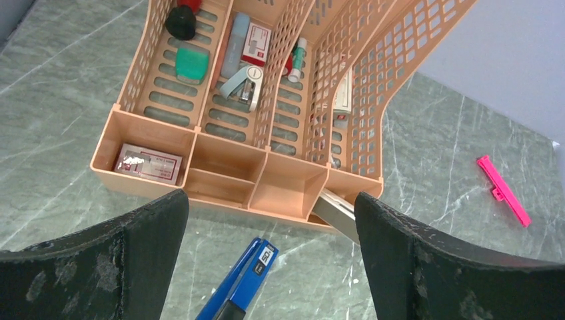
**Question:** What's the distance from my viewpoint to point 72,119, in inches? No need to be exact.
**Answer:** 13

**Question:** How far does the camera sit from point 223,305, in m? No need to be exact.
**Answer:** 0.31

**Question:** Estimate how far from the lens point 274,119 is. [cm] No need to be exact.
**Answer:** 44

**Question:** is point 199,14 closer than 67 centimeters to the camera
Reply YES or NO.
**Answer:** YES

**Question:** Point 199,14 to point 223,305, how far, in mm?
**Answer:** 409

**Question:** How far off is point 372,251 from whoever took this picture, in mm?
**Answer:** 117

